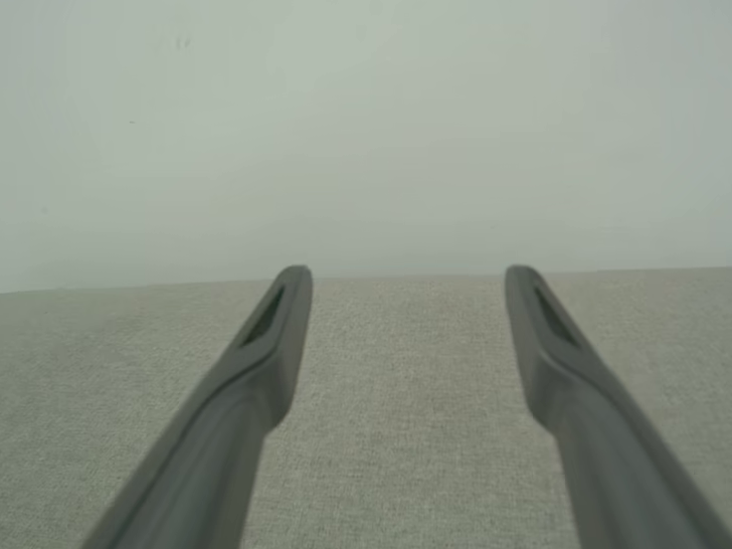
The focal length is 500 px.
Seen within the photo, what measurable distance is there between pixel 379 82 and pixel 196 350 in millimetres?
393

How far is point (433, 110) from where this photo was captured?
0.607 m

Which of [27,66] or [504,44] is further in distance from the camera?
[27,66]

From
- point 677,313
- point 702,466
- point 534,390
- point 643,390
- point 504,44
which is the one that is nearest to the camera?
point 534,390

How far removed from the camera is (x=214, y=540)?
0.066 meters

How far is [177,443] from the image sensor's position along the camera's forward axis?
0.071 metres

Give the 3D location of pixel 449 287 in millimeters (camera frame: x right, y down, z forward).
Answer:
(81, 12, 469)

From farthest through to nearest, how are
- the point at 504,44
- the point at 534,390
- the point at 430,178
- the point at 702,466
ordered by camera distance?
the point at 430,178, the point at 504,44, the point at 702,466, the point at 534,390

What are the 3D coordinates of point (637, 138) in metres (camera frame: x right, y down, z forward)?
(0.332, -0.167, 0.567)

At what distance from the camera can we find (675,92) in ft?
1.761

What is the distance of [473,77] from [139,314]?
457mm

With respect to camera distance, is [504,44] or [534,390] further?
[504,44]

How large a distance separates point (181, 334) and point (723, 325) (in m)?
0.440

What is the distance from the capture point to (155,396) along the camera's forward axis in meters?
0.360

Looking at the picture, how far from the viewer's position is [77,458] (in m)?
0.316

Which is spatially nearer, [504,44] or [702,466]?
[702,466]

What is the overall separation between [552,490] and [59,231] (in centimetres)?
84.9

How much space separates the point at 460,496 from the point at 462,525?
0.051 ft

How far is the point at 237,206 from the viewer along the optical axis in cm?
72.9

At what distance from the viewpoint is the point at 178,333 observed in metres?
0.443

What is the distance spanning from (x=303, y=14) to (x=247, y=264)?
368mm

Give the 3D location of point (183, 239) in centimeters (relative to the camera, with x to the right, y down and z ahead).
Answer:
(-28.2, -5.5, 77.6)

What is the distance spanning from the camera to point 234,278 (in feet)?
2.581
